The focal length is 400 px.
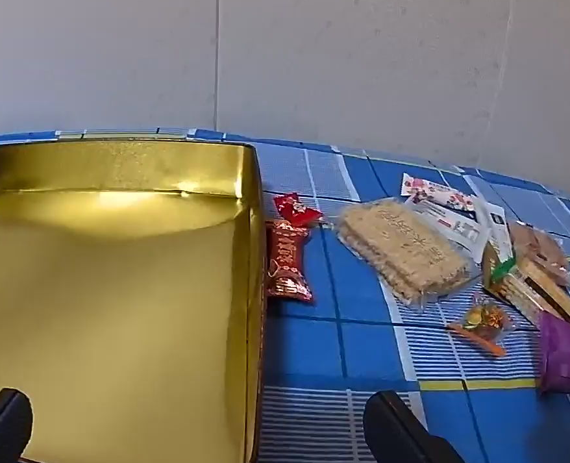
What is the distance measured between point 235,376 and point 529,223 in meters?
0.406

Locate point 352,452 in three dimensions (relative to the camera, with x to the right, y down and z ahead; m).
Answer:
(0.039, 0.107, 0.176)

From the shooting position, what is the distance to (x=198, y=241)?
299 millimetres

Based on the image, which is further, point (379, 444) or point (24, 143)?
point (24, 143)

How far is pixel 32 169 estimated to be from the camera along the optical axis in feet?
1.051

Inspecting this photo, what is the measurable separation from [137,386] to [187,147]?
0.212m

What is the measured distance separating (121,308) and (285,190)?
0.206 metres

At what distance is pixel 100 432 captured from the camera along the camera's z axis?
16.0 centimetres

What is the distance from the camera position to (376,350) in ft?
0.769

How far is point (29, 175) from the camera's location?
1.059ft

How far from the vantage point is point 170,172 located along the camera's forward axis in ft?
1.121

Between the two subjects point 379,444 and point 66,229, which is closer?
point 379,444

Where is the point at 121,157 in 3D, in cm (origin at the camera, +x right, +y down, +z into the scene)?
(-14.2, -6.8, 32.9)

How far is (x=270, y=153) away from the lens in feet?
1.481

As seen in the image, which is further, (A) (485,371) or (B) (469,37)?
(B) (469,37)

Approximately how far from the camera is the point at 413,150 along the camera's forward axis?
0.551 meters

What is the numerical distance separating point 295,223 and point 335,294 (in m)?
0.077
